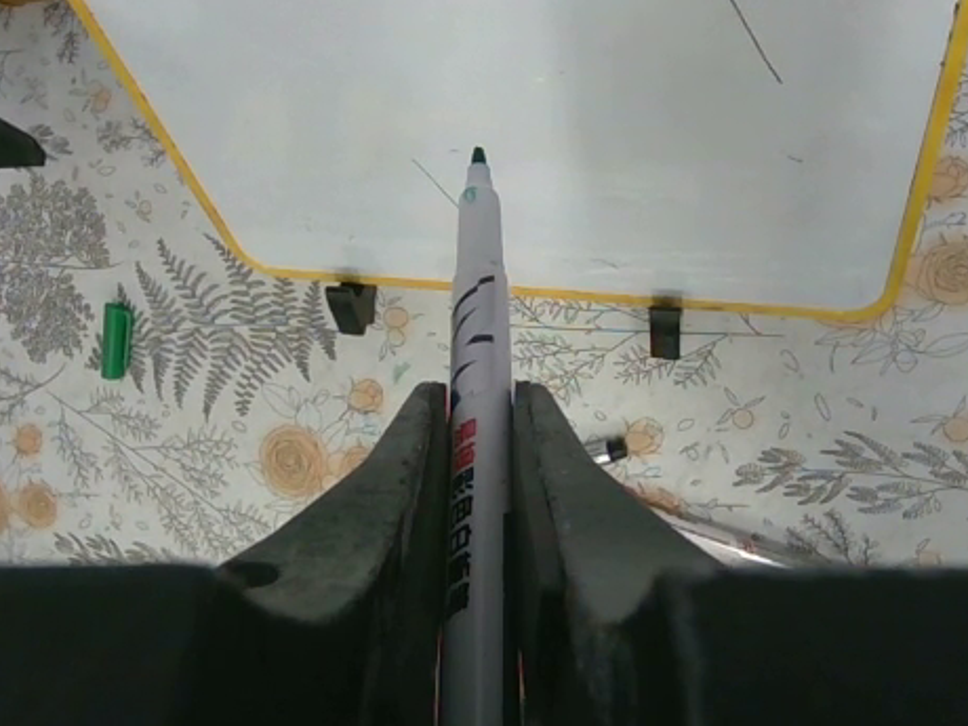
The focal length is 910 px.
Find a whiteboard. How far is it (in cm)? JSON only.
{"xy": [642, 5], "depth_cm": 27.3}
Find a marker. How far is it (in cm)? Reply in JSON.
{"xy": [474, 655], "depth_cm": 10.0}
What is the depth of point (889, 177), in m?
0.307
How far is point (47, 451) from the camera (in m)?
0.527
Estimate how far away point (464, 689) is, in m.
0.097
